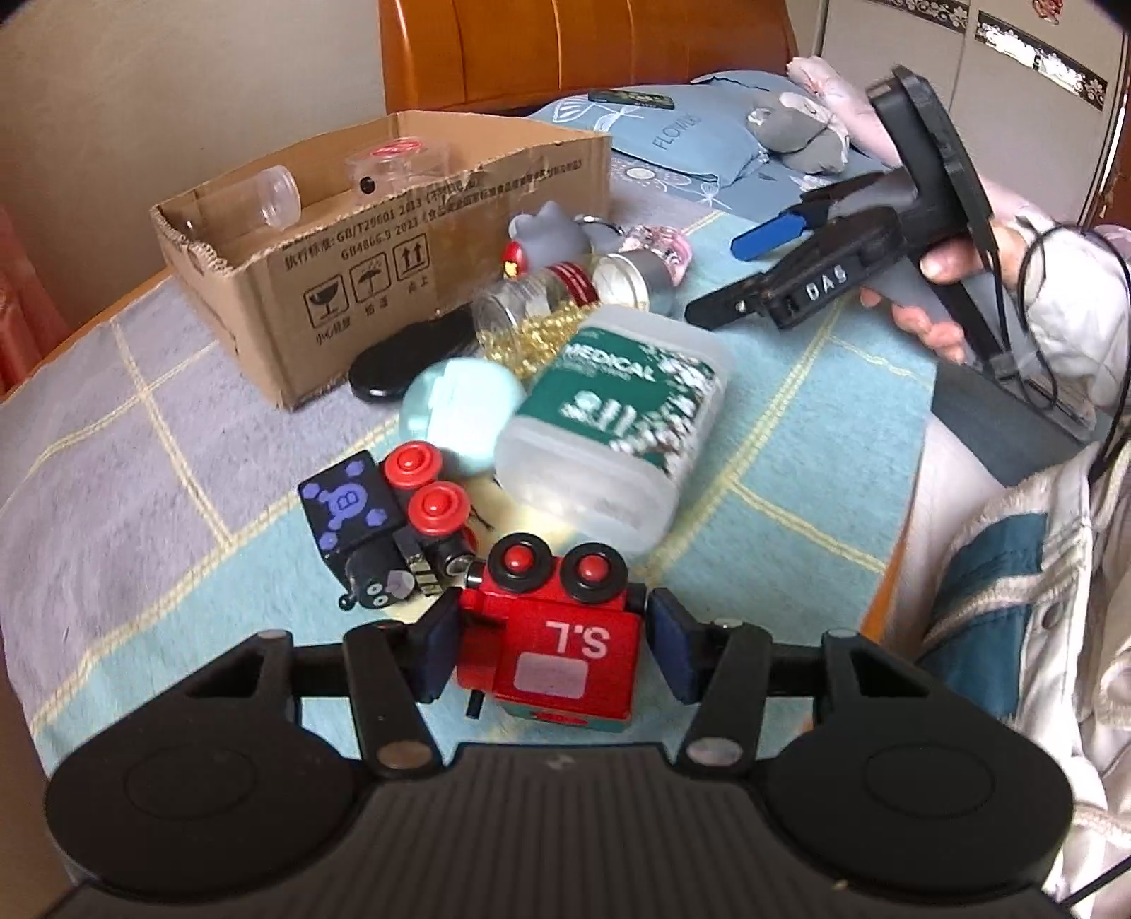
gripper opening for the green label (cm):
6
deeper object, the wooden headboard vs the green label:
wooden headboard
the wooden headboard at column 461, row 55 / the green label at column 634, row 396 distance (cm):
92
